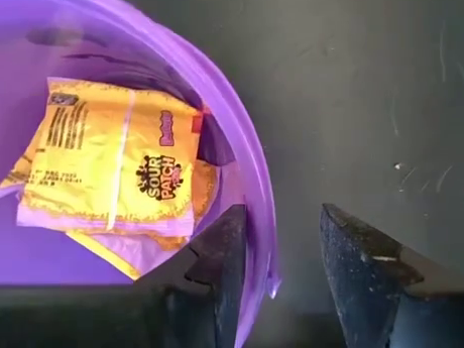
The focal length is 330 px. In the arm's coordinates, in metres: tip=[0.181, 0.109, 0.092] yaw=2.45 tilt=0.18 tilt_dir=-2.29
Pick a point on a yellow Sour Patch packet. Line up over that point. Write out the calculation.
Yellow Sour Patch packet: at (109, 181)
Going straight down, the gripper lands at: (268, 167)
Gap right in the image ≈ -0.062 m
Gap up in the image ≈ 0.011 m (measured parallel to the ground, though from here the point appears below the landing spot)
Image right, in the arm's axes = (cos(yaw), sin(yaw)) = (cos(2.45), sin(2.45)) = (-0.770, 0.638)
Image up, in the arm's axes = (-sin(yaw), cos(yaw)) = (-0.638, -0.770)
Move = gap right × image right + gap up × image up = -0.062 × (-0.770, 0.638) + 0.011 × (-0.638, -0.770) = (0.041, -0.048) m
New position = tip + move = (0.181, 0.109) + (0.041, -0.048) = (0.222, 0.061) m
Length of the move = √(0.041² + (-0.048)²) = 0.063 m
Already lined up (within 0.02 m)? 0.063 ≥ 0.02, so no
